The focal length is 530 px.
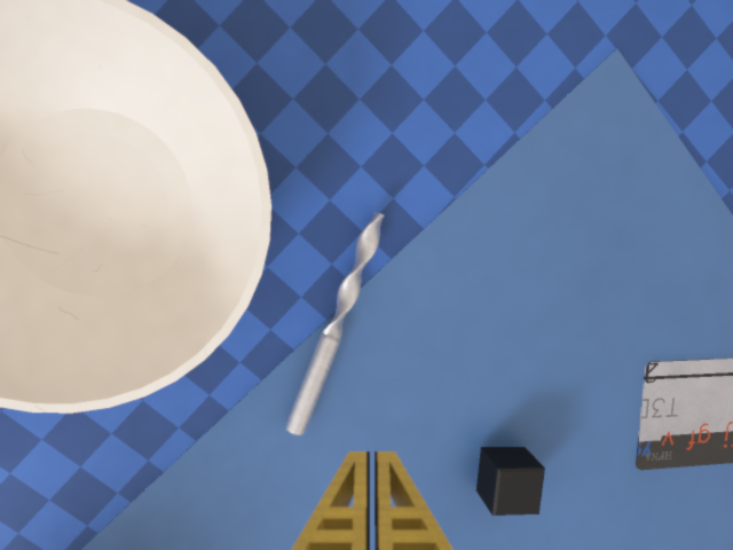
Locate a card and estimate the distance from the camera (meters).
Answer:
(686, 414), 0.255 meters

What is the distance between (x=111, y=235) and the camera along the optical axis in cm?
19.9

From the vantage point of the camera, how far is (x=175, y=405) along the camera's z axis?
21.7cm

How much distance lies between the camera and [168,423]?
0.218 m

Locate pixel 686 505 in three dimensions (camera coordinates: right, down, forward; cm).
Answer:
(15.9, 11.5, 26.4)

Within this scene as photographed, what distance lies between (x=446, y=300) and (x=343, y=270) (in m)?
0.046

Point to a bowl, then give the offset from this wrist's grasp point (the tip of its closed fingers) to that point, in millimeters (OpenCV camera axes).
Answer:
[118,205], offset (-94, -69, 78)

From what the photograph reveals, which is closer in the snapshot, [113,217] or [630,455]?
[113,217]

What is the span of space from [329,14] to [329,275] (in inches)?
3.98

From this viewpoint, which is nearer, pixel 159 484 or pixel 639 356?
pixel 159 484

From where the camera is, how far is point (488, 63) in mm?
216

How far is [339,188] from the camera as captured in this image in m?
0.214

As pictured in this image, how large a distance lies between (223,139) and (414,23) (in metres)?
0.090

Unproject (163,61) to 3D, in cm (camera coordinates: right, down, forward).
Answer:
(-6.5, -6.9, 17.1)

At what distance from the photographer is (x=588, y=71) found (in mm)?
223

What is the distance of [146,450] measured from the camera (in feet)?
0.715

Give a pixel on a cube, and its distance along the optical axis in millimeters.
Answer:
(510, 480), 222 millimeters

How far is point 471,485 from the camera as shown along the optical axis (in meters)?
0.243

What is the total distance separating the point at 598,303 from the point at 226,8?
0.645 feet

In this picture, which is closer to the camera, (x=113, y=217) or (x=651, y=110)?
(x=113, y=217)
